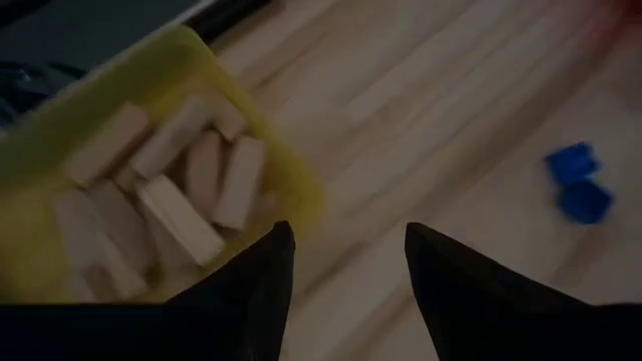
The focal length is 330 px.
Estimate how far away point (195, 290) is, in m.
0.063
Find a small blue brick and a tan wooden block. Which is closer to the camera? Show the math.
Small blue brick: at (585, 201), depth: about 30.8 cm
Tan wooden block: at (204, 155), depth: about 26.6 cm
Compare the depths: 26.6 < 30.8
Closer: tan wooden block
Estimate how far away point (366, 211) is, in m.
0.306
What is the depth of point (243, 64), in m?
0.317
